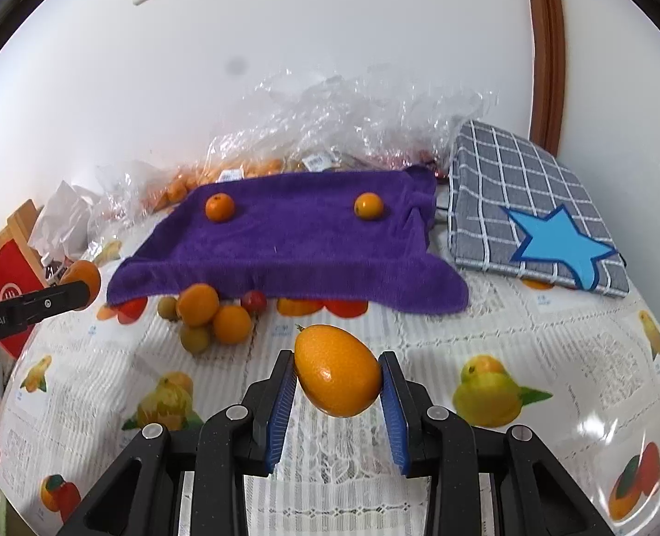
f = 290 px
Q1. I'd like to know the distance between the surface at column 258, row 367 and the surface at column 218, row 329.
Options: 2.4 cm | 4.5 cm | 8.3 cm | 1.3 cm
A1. 4.5 cm

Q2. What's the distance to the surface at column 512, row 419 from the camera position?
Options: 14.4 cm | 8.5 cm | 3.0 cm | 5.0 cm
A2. 14.4 cm

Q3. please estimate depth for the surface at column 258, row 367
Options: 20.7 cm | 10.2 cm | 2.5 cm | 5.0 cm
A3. 20.7 cm

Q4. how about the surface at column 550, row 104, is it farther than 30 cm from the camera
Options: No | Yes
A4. Yes

